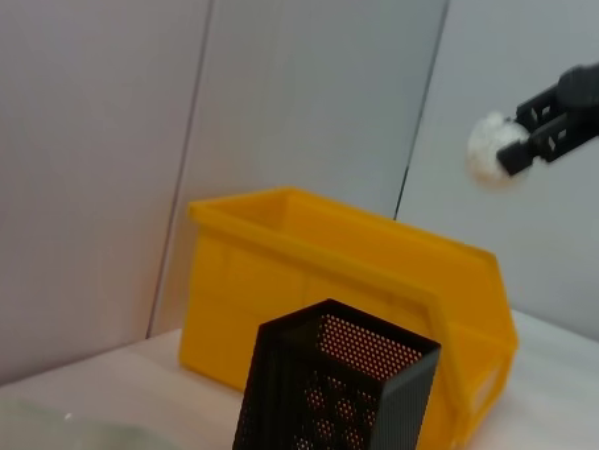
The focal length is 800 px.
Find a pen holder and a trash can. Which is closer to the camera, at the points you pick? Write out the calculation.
Pen holder: pixel (334, 405), depth ≈ 37.5 cm
Trash can: pixel (341, 285), depth ≈ 50.7 cm
Depths: 37.5 < 50.7
Closer to the camera: pen holder
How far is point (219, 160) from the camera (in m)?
0.62
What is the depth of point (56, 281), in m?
0.51
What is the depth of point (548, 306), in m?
0.89
